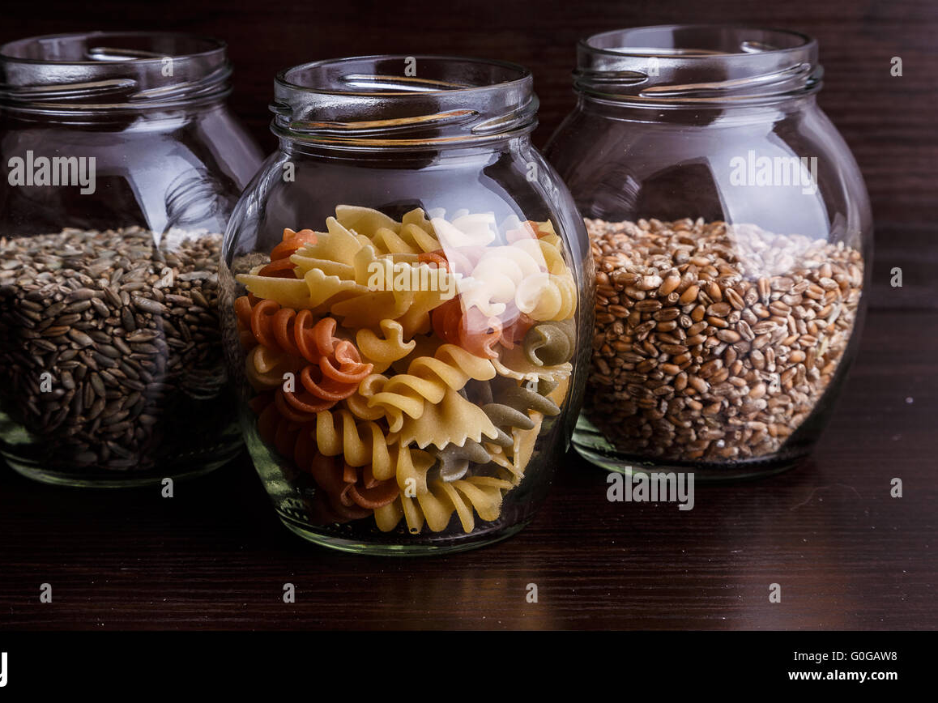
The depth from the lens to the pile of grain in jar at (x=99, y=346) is 0.484m.
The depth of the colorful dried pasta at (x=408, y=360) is 0.440m.
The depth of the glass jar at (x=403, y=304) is 0.431m.
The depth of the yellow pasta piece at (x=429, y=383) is 0.434m.
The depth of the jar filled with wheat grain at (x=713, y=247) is 0.483m.
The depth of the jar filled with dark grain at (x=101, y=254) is 0.488m.
